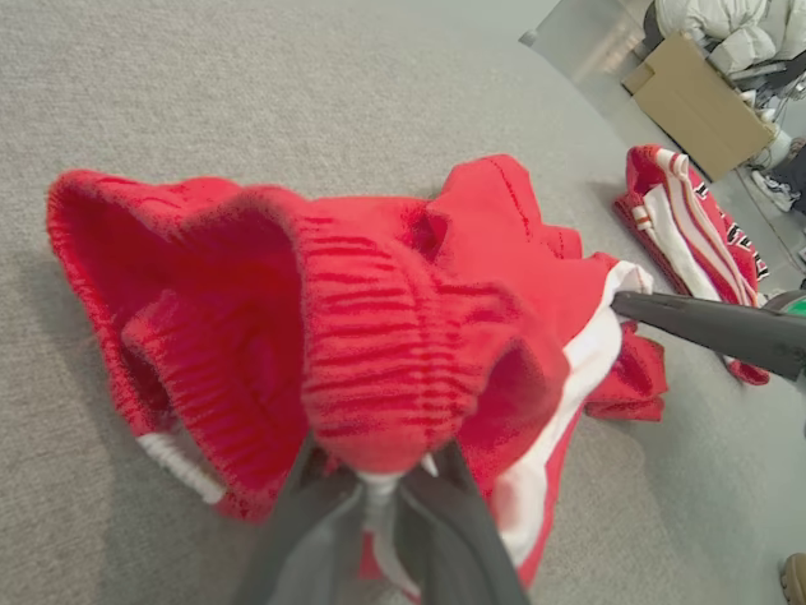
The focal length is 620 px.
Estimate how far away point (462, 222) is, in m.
0.243
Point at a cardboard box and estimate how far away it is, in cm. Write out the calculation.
Pixel: (691, 102)
Endpoints: (649, 58), (749, 158)
Size in pixels = √((749 - 649)² + (158 - 58)²) = 141 px
True size ≈ 58.6 cm
Distance = focal length × true size / size in pixels = 620 × 58.6 / 141 = 257.7 cm
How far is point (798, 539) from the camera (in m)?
1.198
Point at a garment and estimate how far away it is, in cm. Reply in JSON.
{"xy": [390, 323], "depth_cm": 8.8}
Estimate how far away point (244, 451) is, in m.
0.150
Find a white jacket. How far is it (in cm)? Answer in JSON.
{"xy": [713, 7], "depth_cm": 257.2}
